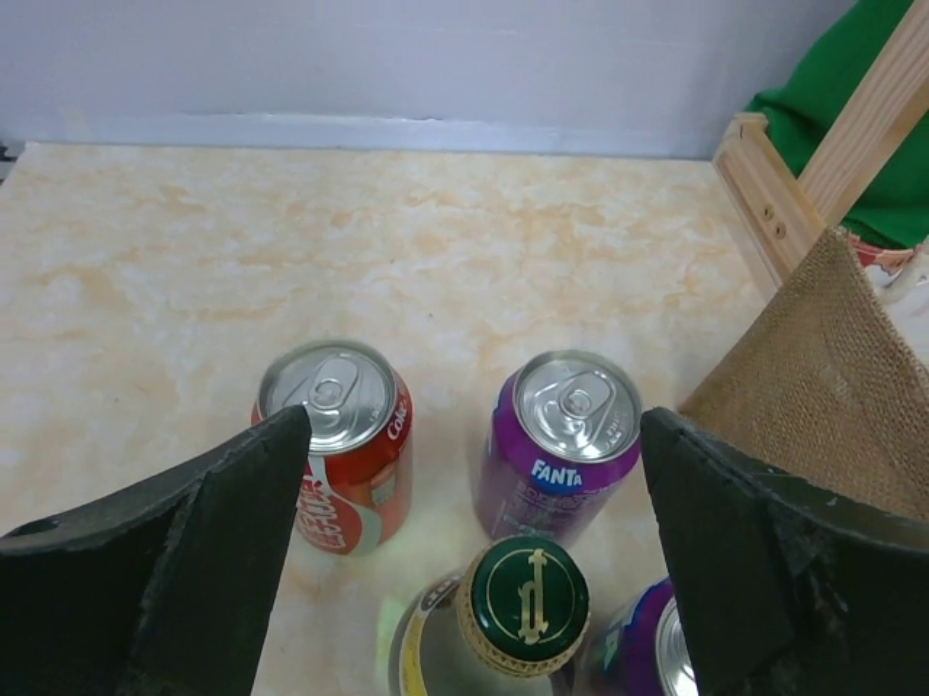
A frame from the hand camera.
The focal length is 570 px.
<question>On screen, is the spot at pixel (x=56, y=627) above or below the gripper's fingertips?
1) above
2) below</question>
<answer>2)</answer>
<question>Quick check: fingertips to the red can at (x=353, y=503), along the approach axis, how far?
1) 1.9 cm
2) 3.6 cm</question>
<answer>1)</answer>
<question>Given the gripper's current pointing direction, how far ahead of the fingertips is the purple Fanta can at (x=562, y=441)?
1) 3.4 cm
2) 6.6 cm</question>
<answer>1)</answer>
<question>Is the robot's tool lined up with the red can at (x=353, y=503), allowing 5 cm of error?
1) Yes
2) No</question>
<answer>2)</answer>
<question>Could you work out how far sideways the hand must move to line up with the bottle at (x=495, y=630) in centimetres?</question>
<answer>right by 0.4 cm</answer>
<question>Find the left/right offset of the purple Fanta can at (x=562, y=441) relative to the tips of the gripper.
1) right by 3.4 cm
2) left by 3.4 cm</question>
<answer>1)</answer>
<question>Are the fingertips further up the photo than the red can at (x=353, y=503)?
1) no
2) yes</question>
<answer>2)</answer>
